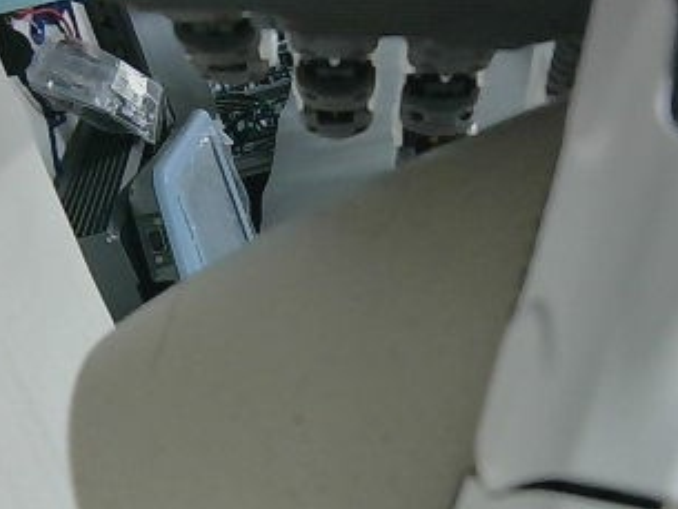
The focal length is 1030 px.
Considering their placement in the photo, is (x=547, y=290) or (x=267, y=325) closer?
(x=547, y=290)

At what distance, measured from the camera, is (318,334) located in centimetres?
11.6

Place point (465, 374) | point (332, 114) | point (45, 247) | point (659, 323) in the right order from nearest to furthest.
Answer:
point (659, 323) < point (465, 374) < point (332, 114) < point (45, 247)

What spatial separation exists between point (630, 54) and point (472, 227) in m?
0.039

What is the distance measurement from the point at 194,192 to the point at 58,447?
0.998ft

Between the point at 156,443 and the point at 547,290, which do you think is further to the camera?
the point at 156,443

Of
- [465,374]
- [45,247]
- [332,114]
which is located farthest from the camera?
[45,247]

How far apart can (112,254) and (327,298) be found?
549mm

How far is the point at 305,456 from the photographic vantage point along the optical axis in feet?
0.374

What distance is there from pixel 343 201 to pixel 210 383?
27mm

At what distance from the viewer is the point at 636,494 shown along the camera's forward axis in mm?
82

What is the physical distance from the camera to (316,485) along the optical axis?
11.4 centimetres

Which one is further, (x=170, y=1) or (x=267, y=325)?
(x=267, y=325)

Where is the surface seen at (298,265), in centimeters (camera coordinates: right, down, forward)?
(-0.5, 0.1, 12.1)

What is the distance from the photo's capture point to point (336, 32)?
0.316 ft

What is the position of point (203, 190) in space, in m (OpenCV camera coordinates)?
(-0.098, -0.047, 0.747)

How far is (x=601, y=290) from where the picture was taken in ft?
0.260

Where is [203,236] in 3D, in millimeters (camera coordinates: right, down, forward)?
(-94, -12, 710)

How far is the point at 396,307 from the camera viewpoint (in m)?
0.113

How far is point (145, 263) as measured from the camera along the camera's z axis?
2.194 feet

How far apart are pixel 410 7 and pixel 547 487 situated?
0.043 meters

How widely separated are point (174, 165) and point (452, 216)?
60.0 centimetres

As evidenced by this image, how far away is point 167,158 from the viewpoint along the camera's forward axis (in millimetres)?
691
